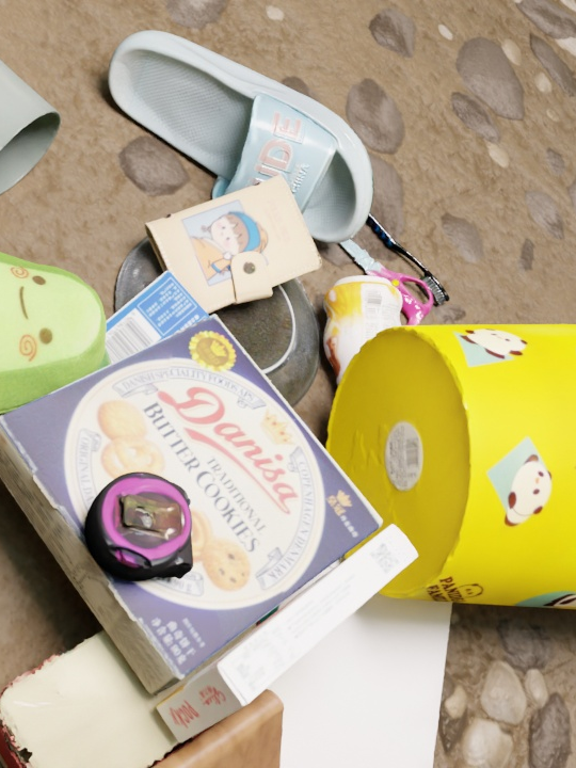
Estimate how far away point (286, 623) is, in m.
0.547
